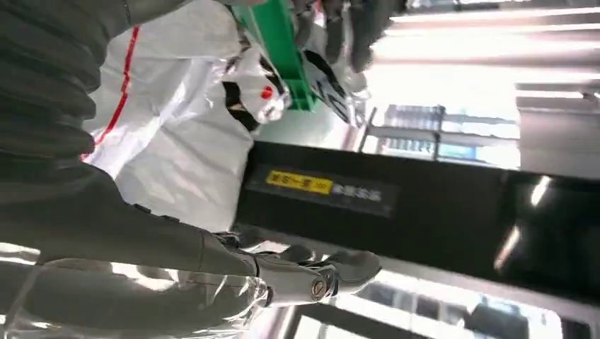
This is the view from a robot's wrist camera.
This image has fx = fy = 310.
Give a pixel on any parcel, and its distance along the optical axis in centimeters.
=> (191,127), 41.5cm
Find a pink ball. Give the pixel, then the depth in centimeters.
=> I'd need a view that shows the pink ball, and this one doesn't.
What's the distance from my viewpoint to the spot at (244,157)? (in centimeters)
=> 44.9cm
